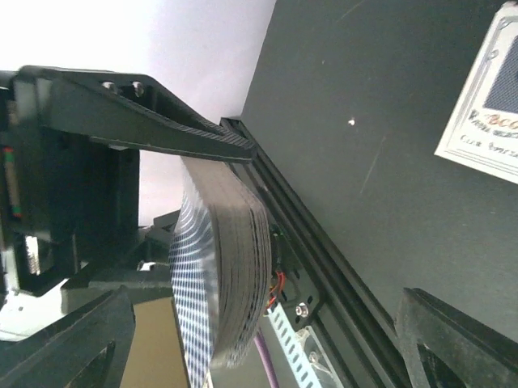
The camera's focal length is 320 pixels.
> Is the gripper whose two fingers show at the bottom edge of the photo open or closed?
It is open.
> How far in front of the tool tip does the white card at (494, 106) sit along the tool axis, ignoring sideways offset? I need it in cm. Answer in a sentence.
Looking down the gripper's axis, the fingertips are behind the white card at (494, 106) by 11.6 centimetres.
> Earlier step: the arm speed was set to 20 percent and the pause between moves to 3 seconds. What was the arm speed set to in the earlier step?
20 percent
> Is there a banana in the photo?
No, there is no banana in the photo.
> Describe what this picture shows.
A black mechanical gripper on the left holds a stack of cards beside a dark grey surface, where a pale item with a patterned middle lies, and two dark fingers show at the bottom edge.
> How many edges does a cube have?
A cube has twelve edges.
